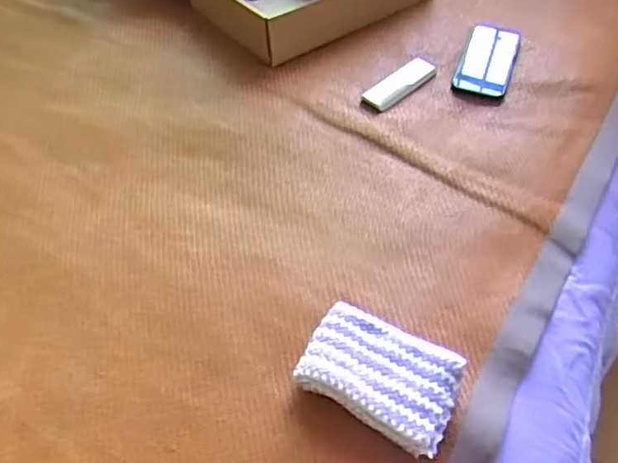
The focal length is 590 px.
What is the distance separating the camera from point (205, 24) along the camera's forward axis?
39.45 inches

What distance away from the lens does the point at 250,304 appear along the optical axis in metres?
0.654

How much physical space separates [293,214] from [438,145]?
23.0 cm

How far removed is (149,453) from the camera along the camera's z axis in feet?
1.811

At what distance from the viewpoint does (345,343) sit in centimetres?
59.4

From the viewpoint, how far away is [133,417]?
573 mm

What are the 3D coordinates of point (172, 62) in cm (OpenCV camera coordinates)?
(-21.5, -26.6, 92.7)

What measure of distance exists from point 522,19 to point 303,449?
2.544 ft

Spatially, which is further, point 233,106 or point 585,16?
point 585,16

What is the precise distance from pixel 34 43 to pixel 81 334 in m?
0.555

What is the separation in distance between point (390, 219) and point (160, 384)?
0.328 meters

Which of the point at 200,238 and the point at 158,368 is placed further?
the point at 200,238

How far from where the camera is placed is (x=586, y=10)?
3.202ft

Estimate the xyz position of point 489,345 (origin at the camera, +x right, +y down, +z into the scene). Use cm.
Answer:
(18.8, 12.0, 62.0)

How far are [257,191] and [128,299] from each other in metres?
0.213

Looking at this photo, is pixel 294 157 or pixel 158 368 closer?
pixel 158 368

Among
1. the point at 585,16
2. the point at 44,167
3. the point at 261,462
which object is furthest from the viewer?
the point at 585,16

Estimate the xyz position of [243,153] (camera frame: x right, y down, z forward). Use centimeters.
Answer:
(-8.8, -10.6, 79.8)

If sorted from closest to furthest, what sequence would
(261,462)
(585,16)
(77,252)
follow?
(261,462) < (77,252) < (585,16)

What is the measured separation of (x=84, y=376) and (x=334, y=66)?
0.579 m

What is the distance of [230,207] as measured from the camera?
745mm

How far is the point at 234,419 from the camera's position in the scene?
1.877 feet

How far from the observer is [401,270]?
26.72 inches
